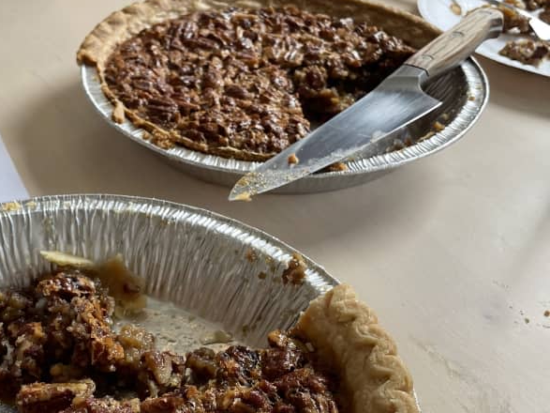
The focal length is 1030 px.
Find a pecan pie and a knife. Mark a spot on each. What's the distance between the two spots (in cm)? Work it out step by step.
Pecan pie: pixel (244, 64), depth ≈ 66.5 cm
Knife: pixel (375, 109), depth ≈ 59.6 cm
Gap in the image plane ≈ 8.1 cm
Depth gap = 66.5 - 59.6 = 6.9 cm
Straight-line distance = √(gap in the image plane² + depth gap²) = √(8.1² + 6.9²) = 10.6 cm
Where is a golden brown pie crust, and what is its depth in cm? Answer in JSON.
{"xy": [232, 0], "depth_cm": 73.8}
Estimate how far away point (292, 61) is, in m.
0.666
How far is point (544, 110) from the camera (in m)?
0.666
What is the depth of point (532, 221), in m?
0.578
